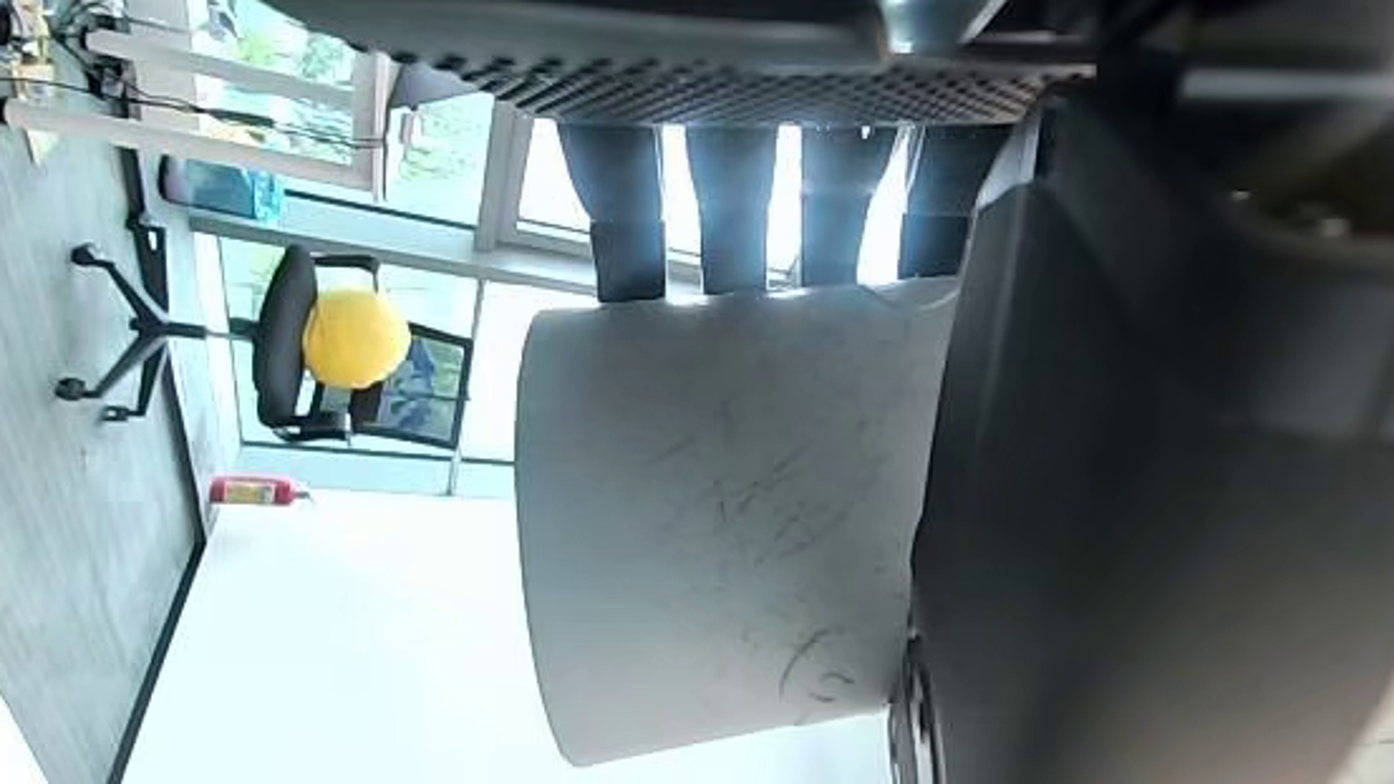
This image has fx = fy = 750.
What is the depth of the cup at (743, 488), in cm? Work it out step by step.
Physical size: about 6.2 cm
Endpoints: (728, 298), (763, 727)
Size in pixels = sqrt((763 - 728)^2 + (727 - 298)^2) = 430 px
Distance = focal length * physical size / size in pixels = 750 * 6.2 / 430 = 10.8 cm
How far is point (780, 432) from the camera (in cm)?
10.3
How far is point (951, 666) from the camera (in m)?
0.070
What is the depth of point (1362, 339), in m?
0.040
